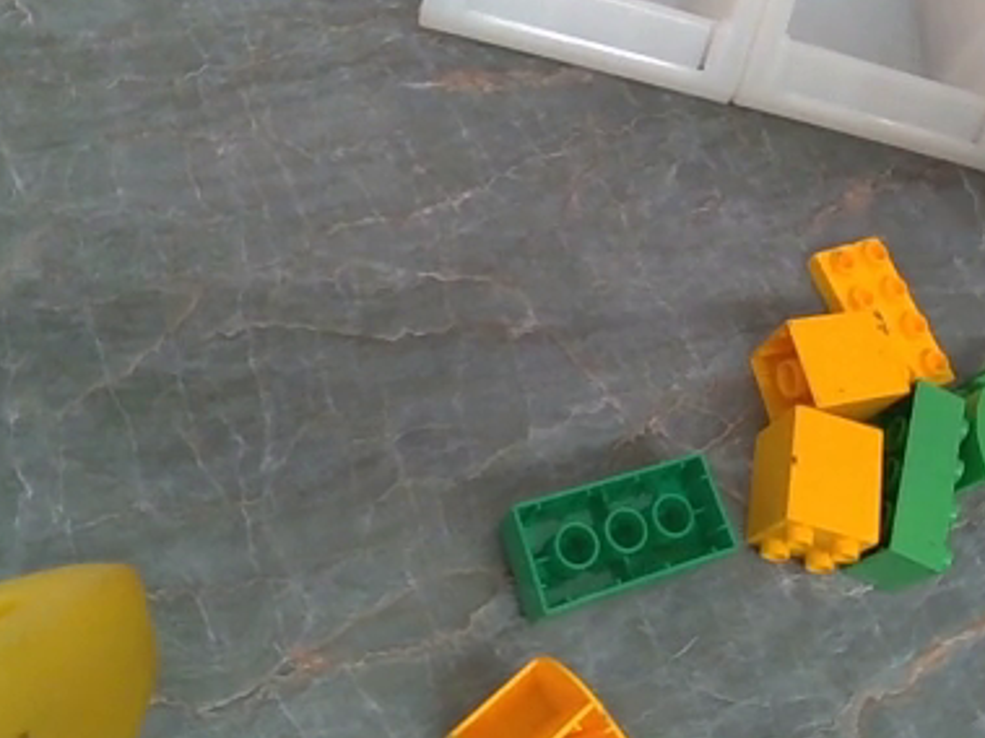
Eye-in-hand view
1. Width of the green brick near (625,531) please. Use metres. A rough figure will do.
0.03 m
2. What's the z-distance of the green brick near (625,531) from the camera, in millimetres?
308 mm
